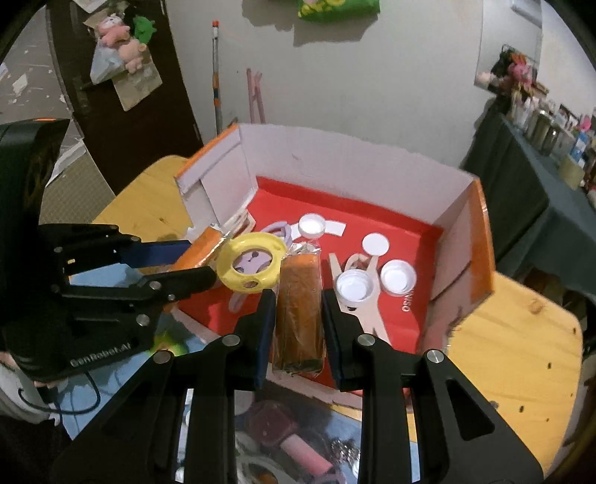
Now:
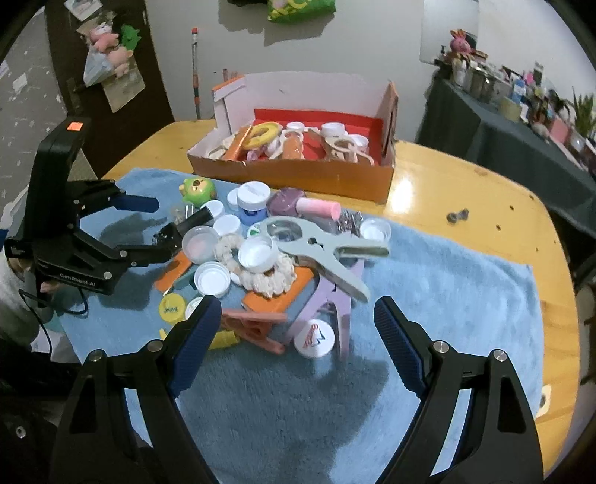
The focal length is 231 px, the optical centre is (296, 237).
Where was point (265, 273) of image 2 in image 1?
out of view
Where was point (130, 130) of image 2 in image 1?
[144, 130]
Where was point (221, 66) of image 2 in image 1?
[244, 66]
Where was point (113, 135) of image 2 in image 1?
[125, 135]
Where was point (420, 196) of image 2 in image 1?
hidden
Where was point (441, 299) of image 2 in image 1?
out of view
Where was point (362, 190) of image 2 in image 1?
hidden
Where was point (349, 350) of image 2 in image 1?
out of view
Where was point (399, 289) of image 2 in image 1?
out of view
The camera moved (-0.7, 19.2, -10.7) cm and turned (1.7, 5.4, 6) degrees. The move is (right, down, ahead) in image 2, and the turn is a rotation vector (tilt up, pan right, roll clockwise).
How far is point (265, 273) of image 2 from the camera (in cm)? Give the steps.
Match in image 1: out of view, so can't triangulate
Depth ≈ 17.9 cm
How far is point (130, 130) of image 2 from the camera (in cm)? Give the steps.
Match in image 1: (144, 130)
Lens distortion: too large to triangulate
Depth ≈ 116.2 cm
